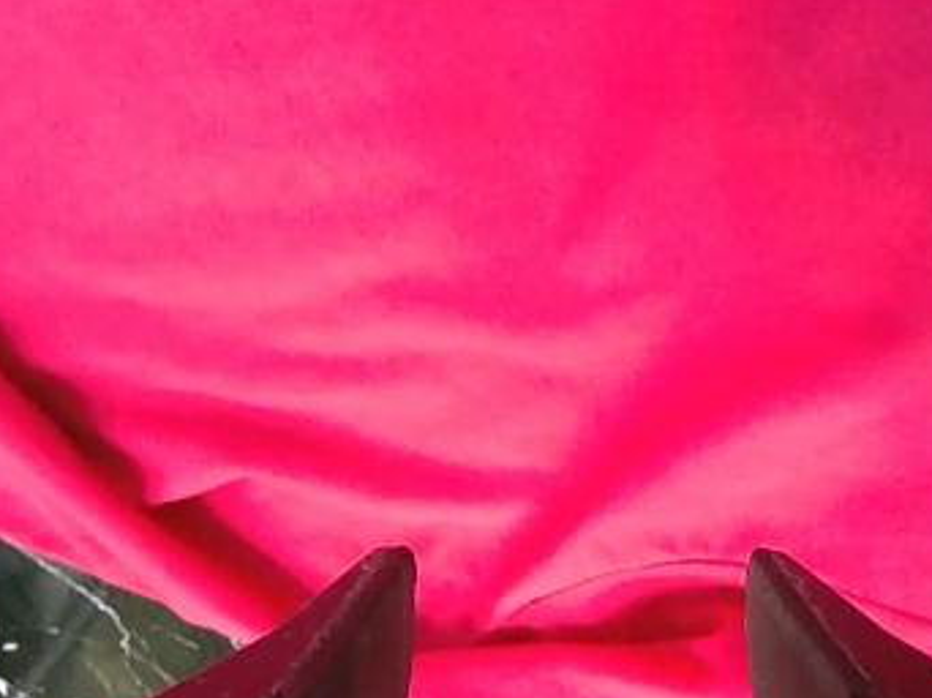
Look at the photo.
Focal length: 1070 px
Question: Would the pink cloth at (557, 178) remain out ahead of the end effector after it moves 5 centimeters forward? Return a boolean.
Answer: true

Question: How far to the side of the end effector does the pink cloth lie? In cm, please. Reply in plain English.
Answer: Laterally, the pink cloth lies away from the gripper tips by 0.3 centimeters to the left.

